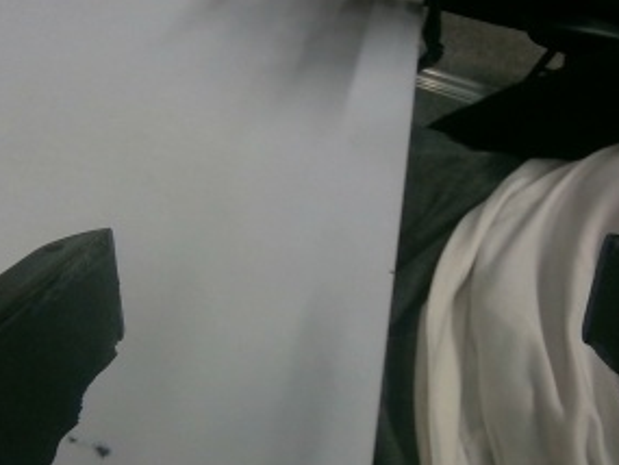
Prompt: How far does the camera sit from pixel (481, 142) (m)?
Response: 0.382

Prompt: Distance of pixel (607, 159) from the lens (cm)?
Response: 29.1

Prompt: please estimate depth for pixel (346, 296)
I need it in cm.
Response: 23.2

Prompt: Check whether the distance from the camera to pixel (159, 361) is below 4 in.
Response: No.

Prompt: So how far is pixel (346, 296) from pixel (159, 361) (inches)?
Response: 3.6

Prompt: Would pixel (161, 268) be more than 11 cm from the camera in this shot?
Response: Yes.

